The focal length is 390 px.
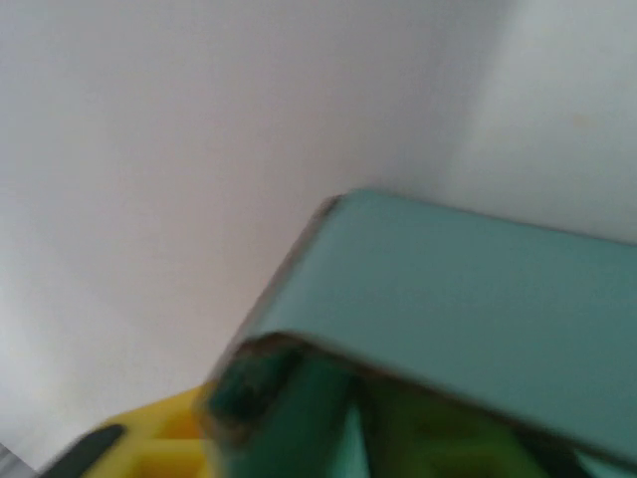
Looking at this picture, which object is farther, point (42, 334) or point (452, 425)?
point (42, 334)

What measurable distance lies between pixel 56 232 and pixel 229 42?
10.1cm

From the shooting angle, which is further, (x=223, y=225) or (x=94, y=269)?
(x=94, y=269)

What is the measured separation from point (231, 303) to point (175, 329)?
3.4 cm

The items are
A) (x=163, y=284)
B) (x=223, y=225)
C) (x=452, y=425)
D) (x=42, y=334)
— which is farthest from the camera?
(x=42, y=334)

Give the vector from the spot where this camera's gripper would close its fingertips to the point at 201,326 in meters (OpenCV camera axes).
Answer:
(-0.037, -0.008, 0.026)

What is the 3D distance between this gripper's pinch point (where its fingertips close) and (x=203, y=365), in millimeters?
57

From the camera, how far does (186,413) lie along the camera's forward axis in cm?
7.1

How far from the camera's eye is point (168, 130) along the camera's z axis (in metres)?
0.083

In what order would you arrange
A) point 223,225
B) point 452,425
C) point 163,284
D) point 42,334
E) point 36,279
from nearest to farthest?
point 452,425, point 223,225, point 163,284, point 36,279, point 42,334

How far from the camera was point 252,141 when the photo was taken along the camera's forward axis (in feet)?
0.250

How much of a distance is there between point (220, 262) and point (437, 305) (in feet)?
0.174

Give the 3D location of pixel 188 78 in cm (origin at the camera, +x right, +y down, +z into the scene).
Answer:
(-2.4, -3.1, 7.4)

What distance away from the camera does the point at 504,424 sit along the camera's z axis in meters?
0.063

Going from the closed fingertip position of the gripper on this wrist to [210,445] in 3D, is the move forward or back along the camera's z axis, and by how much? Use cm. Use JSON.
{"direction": "back", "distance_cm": 3.3}

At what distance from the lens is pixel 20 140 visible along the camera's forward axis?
0.111 m

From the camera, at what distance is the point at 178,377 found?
14.7 cm

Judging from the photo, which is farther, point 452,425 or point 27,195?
point 27,195

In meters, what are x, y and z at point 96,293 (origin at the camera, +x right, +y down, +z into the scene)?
(-0.080, 0.020, 0.142)

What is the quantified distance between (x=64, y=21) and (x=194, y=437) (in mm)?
87

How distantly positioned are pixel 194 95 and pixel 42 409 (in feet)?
1.097

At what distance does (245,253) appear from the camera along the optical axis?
0.092 metres

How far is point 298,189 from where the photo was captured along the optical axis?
7.8cm

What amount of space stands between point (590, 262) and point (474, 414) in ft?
0.113

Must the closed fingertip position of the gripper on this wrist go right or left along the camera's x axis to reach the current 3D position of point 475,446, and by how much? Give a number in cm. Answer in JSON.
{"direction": "right", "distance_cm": 2.2}

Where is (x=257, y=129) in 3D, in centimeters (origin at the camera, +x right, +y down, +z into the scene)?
(-1.1, -2.1, 7.5)

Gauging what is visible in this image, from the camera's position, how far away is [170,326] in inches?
5.03
